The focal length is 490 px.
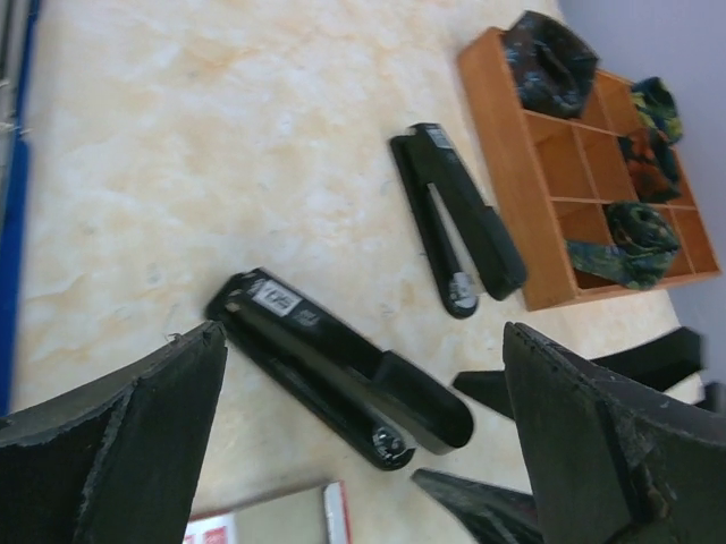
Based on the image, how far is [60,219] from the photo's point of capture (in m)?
0.240

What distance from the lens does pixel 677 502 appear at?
0.219 ft

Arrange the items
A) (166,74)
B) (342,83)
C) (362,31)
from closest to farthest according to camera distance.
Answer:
(166,74) < (342,83) < (362,31)

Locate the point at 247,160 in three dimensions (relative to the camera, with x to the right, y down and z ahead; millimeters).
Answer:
(-73, -71, 312)

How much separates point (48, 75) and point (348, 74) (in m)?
0.211

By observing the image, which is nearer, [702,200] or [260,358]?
[260,358]

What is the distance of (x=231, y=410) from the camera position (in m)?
0.260

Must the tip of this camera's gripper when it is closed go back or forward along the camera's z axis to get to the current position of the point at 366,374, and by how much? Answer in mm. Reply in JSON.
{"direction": "forward", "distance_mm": 101}

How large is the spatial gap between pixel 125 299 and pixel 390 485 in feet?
0.620

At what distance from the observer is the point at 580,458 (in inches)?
3.78

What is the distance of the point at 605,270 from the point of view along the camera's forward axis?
43.9 centimetres

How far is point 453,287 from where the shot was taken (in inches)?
14.70

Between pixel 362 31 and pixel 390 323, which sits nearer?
pixel 390 323

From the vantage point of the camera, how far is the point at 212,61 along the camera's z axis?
31.9 cm

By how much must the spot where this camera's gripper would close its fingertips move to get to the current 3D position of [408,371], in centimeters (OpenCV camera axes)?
(2.4, 3.2, 10.7)

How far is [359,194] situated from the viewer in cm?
35.8

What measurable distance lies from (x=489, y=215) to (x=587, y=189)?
18.1cm

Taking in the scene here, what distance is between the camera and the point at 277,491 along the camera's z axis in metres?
0.261

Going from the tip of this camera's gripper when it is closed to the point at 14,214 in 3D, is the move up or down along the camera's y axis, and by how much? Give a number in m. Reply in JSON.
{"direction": "up", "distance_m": 0.045}

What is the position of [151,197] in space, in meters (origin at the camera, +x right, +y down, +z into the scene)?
(-0.116, -0.041, 0.269)

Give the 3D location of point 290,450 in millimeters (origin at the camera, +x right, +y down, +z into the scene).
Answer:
(-40, 100, 272)

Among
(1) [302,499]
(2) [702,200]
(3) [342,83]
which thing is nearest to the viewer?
(1) [302,499]

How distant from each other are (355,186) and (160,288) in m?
0.160

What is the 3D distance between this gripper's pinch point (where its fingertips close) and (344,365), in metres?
0.105

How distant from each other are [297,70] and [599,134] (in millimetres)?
340

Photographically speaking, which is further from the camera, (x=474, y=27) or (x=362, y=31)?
(x=474, y=27)

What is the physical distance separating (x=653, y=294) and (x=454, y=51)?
37.2cm
